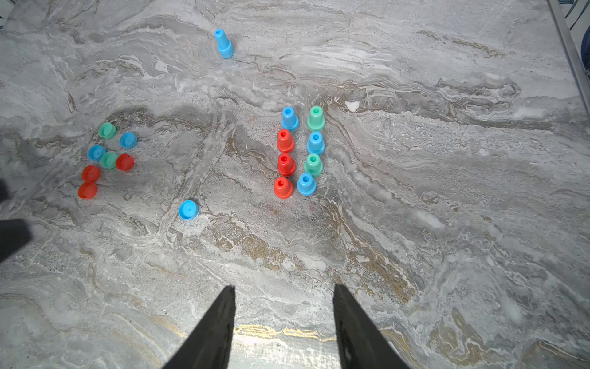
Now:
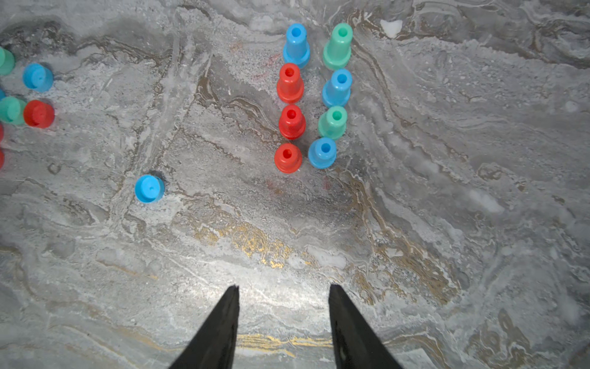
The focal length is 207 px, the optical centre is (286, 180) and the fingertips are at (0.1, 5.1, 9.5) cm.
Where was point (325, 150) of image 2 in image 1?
[305, 180]
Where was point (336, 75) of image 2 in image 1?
[312, 135]
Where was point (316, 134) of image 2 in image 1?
[303, 173]
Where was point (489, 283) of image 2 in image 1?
[440, 285]
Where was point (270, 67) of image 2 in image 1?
[273, 131]
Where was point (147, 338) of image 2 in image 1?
[173, 325]
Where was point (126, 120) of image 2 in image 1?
[178, 165]
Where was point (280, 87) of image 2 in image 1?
[278, 143]
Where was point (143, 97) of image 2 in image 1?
[191, 151]
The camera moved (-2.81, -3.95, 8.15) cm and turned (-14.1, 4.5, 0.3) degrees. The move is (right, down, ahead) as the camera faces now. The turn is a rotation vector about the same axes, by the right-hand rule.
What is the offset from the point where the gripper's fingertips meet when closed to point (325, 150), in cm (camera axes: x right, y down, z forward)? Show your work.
Match in image 1: (305, 180)
Lens distortion: small
Without the rotation = (305, 180) rotated by (14.1, -4.5, -0.3) degrees = (289, 128)
Disparity in x = 289 - 325 = -36 px
Pixels from centre = 289 - 286 = 3 px
Depth = (focal length * move right - pixels from centre * move ahead) / disparity = (207 * (-2.81) - 3 * 8.15) / (-36) = (-581.67 - 24.45) / (-36) = -606.12 / (-36) = 16.8 cm
Right of the camera = (x - centre x) * depth / focal length = (325 - 286) * 16.8 / 207 = 3.2 cm
Down from the camera = (y - centre y) * depth / focal length = (150 - 180) * 16.8 / 207 = -2.4 cm
From the fingertips = (right, down, depth) - fingertips = (3.2, -2.4, 16.8) - (0.1, 5.1, 9.5) = (3.1, -7.5, 7.3) cm
Between the fingers? no
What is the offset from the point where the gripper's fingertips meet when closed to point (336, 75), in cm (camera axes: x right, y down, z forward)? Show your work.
Match in image 1: (312, 135)
Lens distortion: small
Without the rotation = (312, 135) rotated by (14.1, -4.5, -0.3) degrees = (297, 78)
Disparity in x = 297 - 336 = -39 px
Pixels from centre = 297 - 286 = 11 px
Depth = (focal length * move right - pixels from centre * move ahead) / disparity = (207 * (-2.81) - 11 * 8.15) / (-39) = (-581.67 - 89.65) / (-39) = -671.32 / (-39) = 17.2 cm
Right of the camera: about 4.2 cm
Down from the camera: about -8.1 cm
From the fingertips = (right, down, depth) - fingertips = (4.2, -8.1, 17.2) - (0.1, 5.1, 9.5) = (4.1, -13.2, 7.7) cm
Between the fingers? no
